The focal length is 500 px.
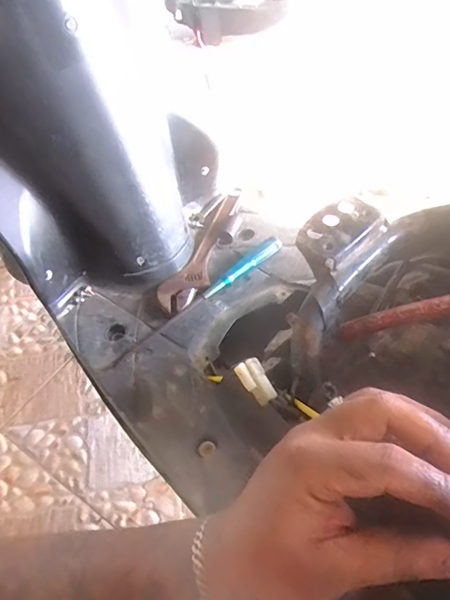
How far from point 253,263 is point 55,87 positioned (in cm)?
34.0

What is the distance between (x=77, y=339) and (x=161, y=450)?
240mm

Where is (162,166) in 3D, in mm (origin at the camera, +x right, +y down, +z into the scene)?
(-89, -191, 719)

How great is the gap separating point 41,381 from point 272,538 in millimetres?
785

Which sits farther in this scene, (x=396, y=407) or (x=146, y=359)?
(x=146, y=359)

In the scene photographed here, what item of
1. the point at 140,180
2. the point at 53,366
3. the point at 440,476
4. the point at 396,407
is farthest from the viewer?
the point at 53,366

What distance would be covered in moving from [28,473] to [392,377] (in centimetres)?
65.3

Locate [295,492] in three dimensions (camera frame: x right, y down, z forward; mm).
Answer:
(32, 86, 224)

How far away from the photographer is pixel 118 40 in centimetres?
62.1

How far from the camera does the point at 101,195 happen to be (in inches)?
26.54

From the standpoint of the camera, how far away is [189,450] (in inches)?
21.17

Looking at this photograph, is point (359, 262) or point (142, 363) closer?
point (359, 262)

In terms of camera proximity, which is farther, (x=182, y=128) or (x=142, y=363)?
(x=182, y=128)

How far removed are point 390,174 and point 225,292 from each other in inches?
24.89

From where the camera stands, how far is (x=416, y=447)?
23.0 cm

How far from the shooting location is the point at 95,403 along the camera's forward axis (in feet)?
2.915

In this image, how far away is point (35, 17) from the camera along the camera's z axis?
518mm

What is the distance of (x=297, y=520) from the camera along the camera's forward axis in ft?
0.739

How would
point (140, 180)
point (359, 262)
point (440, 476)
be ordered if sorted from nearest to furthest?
point (440, 476), point (359, 262), point (140, 180)

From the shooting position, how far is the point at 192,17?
4.898 feet

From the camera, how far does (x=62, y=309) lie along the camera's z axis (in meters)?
0.748

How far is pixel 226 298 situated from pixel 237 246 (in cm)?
11.1

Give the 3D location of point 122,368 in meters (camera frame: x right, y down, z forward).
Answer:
(-0.137, 0.091, 0.667)
